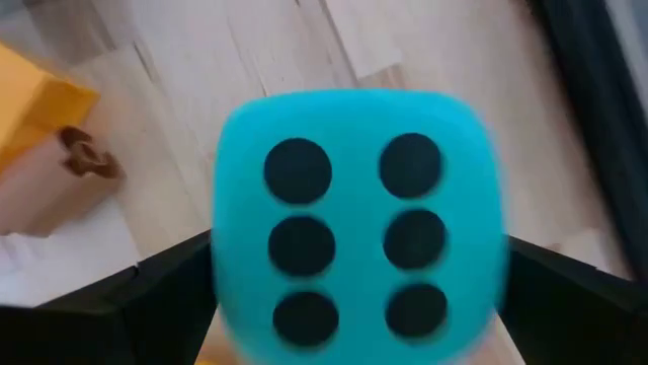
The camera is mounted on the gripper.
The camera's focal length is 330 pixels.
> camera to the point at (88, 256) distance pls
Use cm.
I'd estimate 16.0 centimeters.
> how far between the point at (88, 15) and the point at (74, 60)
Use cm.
Best guess: 2.2 centimeters.
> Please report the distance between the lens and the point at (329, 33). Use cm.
I'd say 16.2 centimeters.
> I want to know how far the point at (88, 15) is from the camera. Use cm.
It's about 15.6 centimeters away.
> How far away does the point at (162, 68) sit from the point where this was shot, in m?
The depth is 0.159 meters.
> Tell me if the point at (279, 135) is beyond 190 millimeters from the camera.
No.
